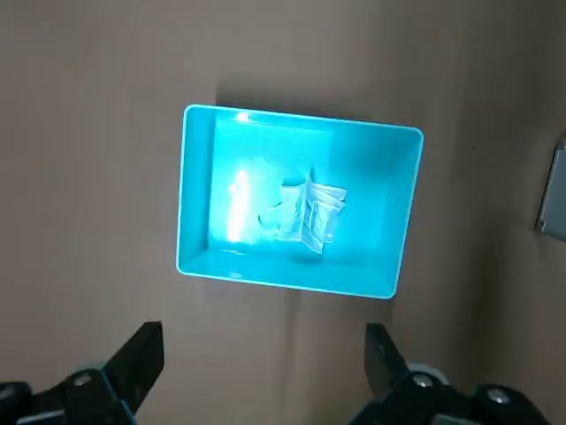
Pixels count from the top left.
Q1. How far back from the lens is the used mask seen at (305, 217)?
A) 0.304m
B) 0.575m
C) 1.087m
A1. B

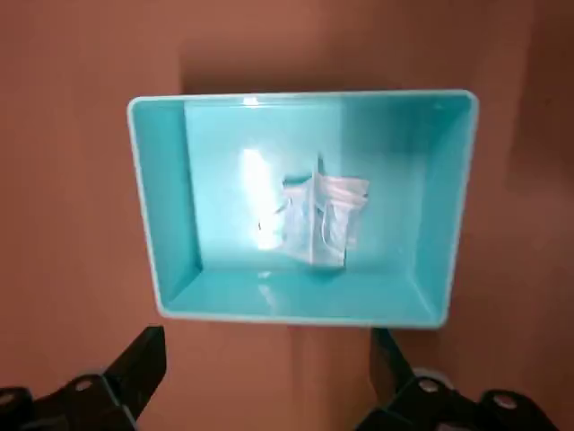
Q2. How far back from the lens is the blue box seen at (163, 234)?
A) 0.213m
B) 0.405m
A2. B

